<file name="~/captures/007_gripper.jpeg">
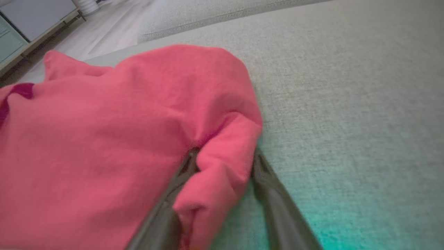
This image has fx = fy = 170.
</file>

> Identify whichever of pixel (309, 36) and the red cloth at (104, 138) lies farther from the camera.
pixel (309, 36)
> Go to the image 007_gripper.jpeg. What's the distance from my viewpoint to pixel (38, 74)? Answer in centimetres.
140.8
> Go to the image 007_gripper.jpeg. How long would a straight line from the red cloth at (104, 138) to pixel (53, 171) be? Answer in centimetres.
3.1
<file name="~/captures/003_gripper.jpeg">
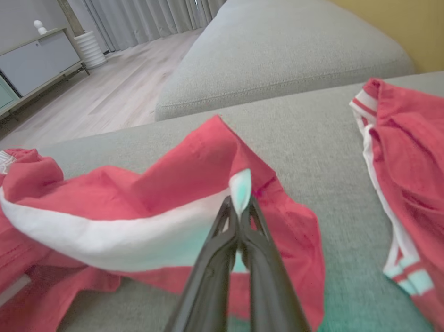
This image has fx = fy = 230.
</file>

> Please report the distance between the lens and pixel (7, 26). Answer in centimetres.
226.3
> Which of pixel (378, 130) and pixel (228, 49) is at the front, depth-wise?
pixel (378, 130)
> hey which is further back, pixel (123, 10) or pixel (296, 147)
pixel (123, 10)
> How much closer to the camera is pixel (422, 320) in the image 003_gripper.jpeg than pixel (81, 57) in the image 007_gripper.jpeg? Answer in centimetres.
128.7
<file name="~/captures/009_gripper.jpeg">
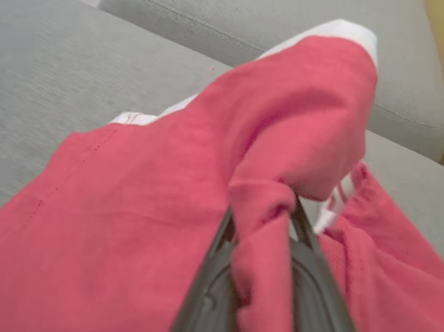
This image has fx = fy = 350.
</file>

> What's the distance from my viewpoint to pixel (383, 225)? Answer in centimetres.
20.1
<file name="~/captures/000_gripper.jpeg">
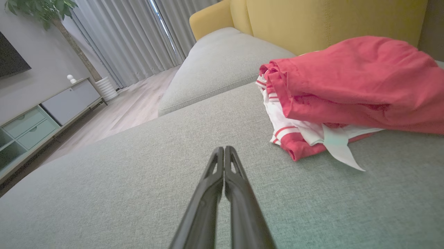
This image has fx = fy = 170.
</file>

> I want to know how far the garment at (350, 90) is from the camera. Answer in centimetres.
14.2
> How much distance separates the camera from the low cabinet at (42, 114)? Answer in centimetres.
177.6
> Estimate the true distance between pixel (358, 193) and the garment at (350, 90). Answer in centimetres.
8.7
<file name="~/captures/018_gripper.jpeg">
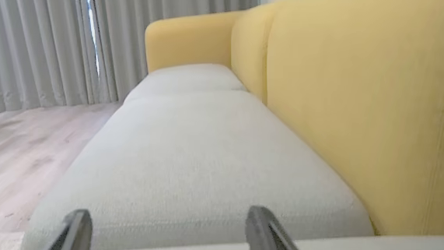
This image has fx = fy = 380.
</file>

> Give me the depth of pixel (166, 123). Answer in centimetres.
100.7
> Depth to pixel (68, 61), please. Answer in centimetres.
355.2
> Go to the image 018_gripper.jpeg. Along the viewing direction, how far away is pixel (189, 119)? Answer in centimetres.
105.0
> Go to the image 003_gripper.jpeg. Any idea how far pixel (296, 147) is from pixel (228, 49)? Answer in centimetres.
46.4
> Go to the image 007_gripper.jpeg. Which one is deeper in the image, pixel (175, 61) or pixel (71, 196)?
pixel (175, 61)
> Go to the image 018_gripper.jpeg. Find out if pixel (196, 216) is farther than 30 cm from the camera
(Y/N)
Y.
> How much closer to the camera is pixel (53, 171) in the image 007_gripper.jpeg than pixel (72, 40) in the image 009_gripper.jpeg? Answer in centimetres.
22.7
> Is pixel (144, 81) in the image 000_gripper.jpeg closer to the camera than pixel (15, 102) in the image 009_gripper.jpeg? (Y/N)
N.
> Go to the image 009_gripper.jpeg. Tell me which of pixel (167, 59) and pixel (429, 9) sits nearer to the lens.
pixel (167, 59)
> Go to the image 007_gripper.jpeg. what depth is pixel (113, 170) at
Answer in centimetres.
8.2
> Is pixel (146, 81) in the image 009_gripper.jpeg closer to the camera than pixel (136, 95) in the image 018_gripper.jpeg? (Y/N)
Y.
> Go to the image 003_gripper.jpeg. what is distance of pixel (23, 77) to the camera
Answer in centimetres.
201.6
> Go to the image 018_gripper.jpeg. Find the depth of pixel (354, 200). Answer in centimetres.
61.6
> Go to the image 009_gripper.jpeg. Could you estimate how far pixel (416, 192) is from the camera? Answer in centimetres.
29.8
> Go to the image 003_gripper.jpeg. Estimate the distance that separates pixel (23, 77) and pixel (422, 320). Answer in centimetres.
271.0
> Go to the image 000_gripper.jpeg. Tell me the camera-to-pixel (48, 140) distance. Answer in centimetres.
196.6
